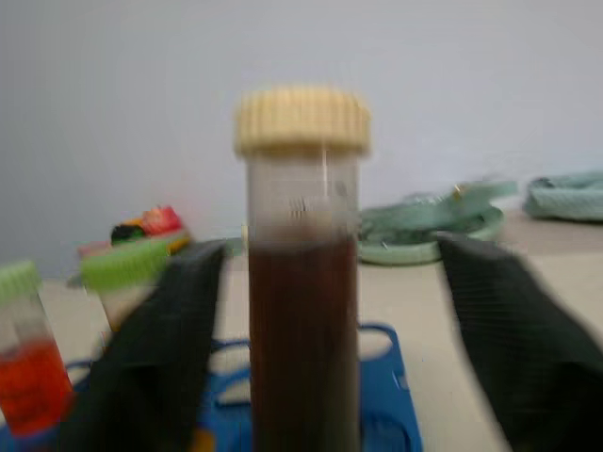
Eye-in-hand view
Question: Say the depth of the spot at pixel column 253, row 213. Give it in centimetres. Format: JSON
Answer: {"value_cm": 8.6}

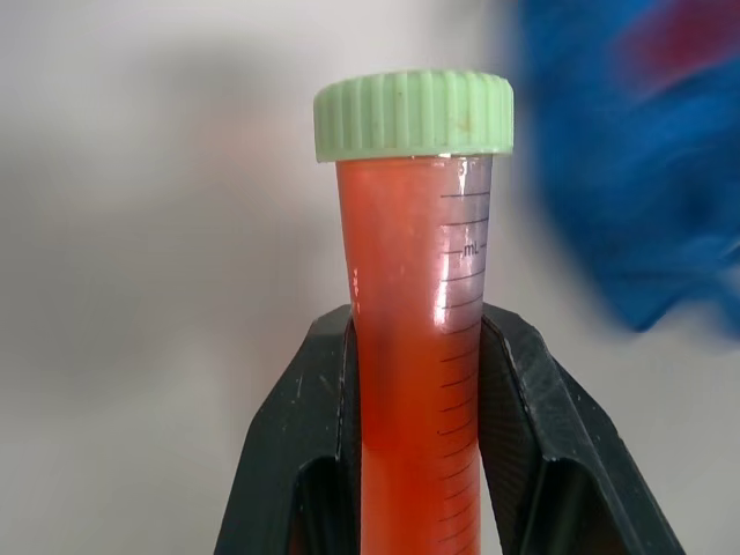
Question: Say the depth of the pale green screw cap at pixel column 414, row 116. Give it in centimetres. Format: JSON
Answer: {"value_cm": 6.6}

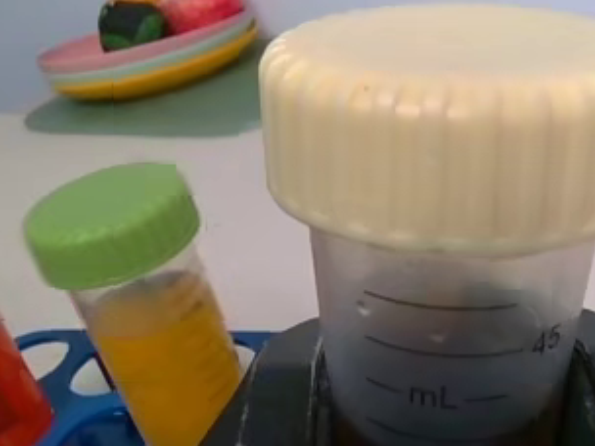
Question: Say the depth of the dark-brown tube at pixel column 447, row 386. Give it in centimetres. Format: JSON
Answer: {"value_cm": 6.5}

